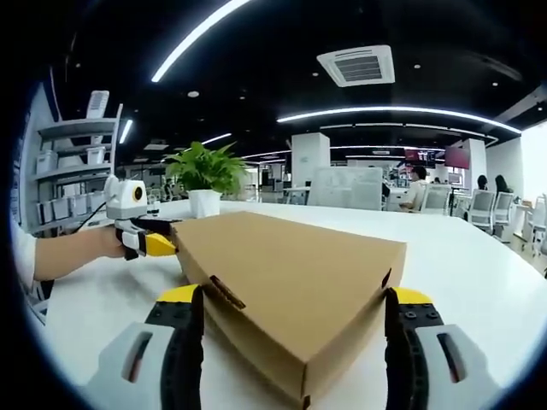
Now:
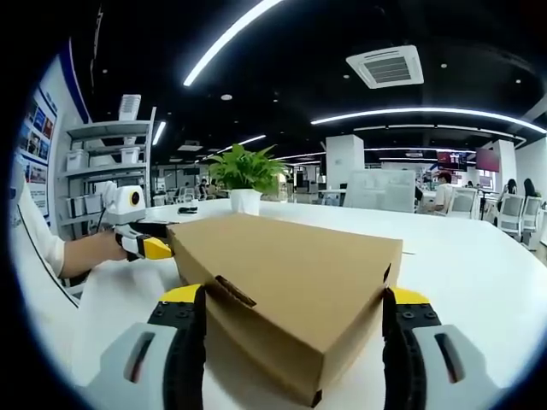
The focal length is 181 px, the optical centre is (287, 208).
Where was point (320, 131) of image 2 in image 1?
[286, 130]
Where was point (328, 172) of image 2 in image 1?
[293, 170]
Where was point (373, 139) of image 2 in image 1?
[339, 137]
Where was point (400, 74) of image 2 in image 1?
[371, 73]
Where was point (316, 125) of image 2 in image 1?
[282, 123]
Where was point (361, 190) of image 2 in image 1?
[327, 187]
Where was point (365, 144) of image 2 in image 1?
[331, 142]
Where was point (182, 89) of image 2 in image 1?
[150, 85]
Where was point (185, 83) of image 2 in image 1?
[153, 79]
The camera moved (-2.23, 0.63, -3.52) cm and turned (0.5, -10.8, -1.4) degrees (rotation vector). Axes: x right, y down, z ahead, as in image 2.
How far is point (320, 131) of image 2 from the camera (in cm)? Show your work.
Match in image 1: (286, 130)
Lens distortion: too large to triangulate
Depth by eye ≈ 479.4 cm
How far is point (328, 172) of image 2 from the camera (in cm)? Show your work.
Match in image 1: (293, 170)
Lens distortion: small
Without the rotation = (293, 170) rotated by (-0.5, 10.8, 1.4) degrees = (329, 171)
Disparity in x = 329 − 328 = 1 px, too small to triangulate
Depth by eye ≈ 539.3 cm
